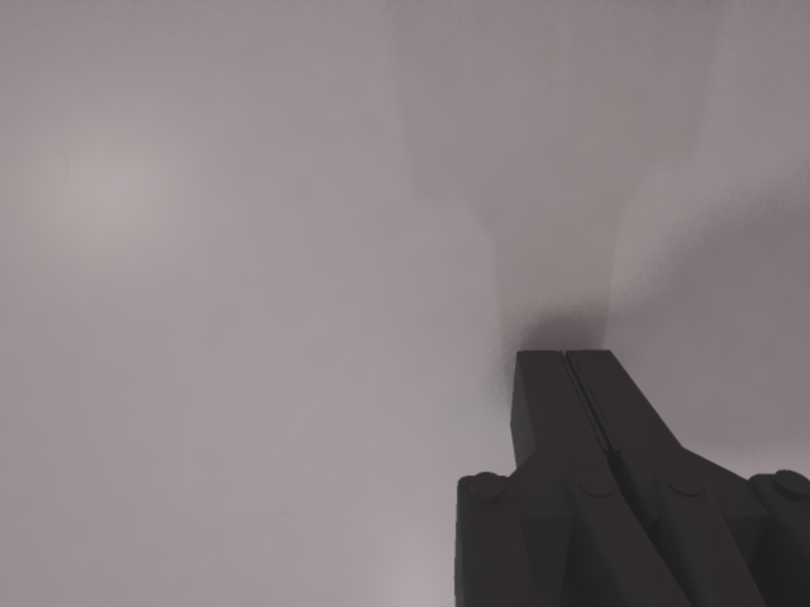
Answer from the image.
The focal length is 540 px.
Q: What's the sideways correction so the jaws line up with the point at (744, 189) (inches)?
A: Right 1.3 inches.
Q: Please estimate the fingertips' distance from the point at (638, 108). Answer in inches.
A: 2.3 inches.
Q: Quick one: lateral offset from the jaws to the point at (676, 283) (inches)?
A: Right 0.9 inches.
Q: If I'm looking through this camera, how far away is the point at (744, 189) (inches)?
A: 4.1 inches.
